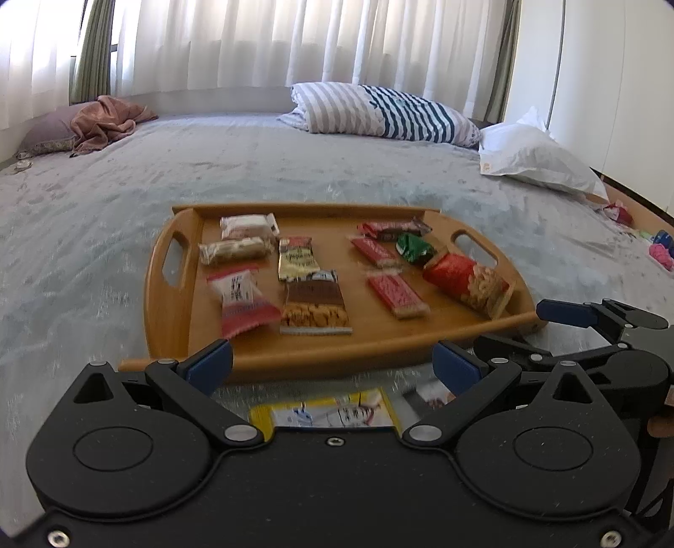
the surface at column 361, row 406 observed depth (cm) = 17.4
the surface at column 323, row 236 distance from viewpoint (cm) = 36.9
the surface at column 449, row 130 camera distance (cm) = 129.6
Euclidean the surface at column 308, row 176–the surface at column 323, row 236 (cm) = 24.7
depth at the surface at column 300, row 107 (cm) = 114.7
